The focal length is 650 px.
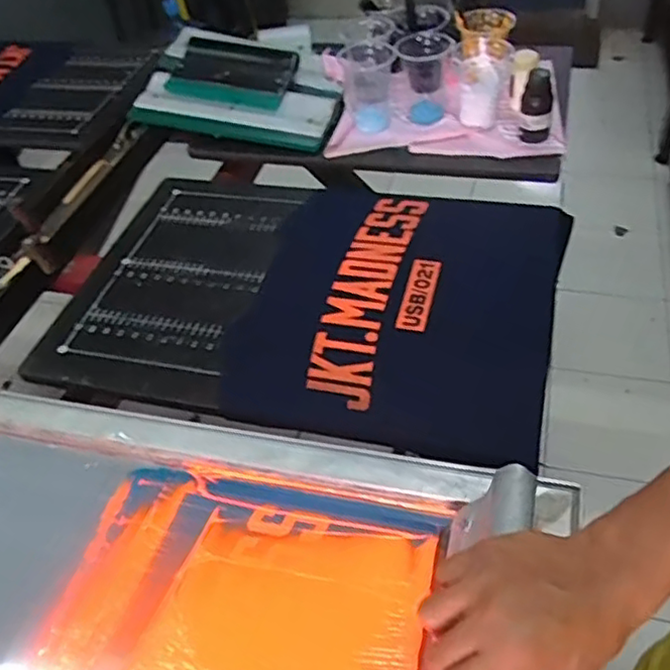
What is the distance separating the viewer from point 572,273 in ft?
5.62

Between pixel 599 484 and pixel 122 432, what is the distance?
110.9 centimetres

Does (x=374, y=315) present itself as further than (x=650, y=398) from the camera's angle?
No

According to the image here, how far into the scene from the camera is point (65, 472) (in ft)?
2.18

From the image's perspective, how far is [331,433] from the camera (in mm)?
667

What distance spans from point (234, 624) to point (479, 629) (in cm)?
24.8

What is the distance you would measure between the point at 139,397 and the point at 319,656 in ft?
1.13

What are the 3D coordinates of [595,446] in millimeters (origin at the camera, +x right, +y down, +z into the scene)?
(588, 251, 1455)

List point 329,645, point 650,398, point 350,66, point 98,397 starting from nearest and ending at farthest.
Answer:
point 329,645
point 98,397
point 350,66
point 650,398

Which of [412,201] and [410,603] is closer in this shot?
[410,603]

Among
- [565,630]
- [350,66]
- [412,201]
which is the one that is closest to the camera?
[565,630]

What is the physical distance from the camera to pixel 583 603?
0.36m

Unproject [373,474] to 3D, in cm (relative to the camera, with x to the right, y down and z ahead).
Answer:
(3.5, 12.4, 57.8)

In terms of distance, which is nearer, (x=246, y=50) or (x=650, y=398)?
(x=246, y=50)

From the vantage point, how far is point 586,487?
4.608 feet

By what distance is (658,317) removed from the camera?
162.1 cm

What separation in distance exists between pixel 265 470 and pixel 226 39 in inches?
31.88

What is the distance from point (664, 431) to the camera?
148.0cm

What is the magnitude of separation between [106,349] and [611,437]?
1.16m

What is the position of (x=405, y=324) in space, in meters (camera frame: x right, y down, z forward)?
(0.081, -0.012, 0.743)

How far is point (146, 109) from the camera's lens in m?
1.04

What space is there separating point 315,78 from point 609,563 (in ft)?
3.02

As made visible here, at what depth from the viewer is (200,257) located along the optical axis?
885 millimetres
